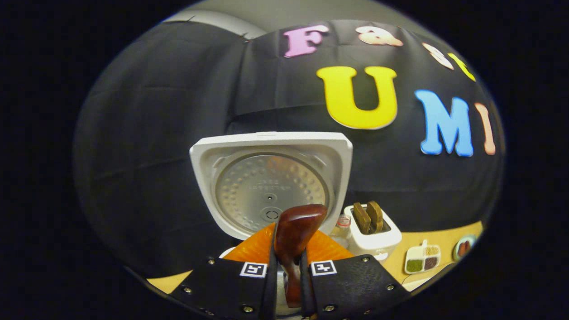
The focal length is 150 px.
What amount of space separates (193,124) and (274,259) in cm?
95.8

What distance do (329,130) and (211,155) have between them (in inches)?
18.45

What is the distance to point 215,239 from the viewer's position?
759 millimetres

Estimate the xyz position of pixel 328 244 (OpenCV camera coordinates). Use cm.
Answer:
(3.4, 7.3, 9.0)

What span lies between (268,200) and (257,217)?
4.3 centimetres

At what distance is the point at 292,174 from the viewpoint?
0.192m

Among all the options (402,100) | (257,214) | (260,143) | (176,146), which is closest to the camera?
(260,143)

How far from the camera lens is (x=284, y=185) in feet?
0.657

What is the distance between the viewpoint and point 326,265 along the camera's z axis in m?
0.059

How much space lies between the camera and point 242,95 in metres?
0.754

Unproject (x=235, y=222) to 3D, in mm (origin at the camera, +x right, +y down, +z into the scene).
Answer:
(-85, 122, 220)

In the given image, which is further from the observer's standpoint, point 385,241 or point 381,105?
point 381,105

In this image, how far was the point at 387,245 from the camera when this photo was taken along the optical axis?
176 millimetres

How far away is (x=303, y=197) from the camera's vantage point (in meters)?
0.202

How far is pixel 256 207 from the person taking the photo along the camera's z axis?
215 mm

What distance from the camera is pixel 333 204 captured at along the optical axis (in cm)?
19.7

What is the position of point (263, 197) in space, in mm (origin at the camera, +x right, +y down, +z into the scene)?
(-32, 63, 209)

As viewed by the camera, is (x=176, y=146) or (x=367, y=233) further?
(x=176, y=146)

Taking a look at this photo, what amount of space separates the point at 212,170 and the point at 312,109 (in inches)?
19.96

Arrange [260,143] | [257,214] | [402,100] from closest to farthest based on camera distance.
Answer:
1. [260,143]
2. [257,214]
3. [402,100]

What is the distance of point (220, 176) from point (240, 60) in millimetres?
1011

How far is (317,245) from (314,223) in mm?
37
